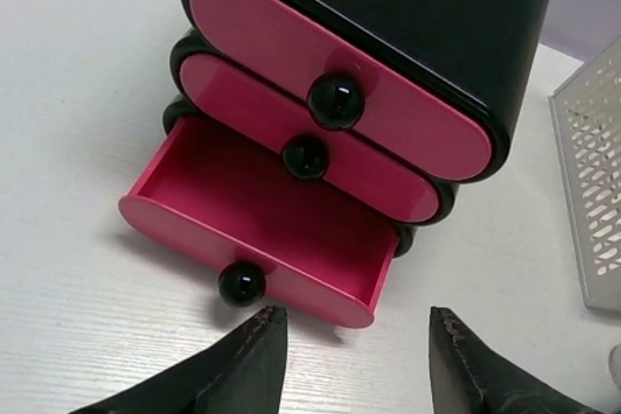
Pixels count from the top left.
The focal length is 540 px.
Operator: I'm about to grab the black knob at pixel [335, 99]. How wide is it?
a. 0.018 m
b. 0.072 m
c. 0.029 m
d. 0.046 m
Robot: c. 0.029 m
Operator: Give me the range from the camera to the drawer at pixel [226, 92].
a. 0.460 m
b. 0.657 m
c. 0.939 m
d. 0.322 m
Robot: d. 0.322 m
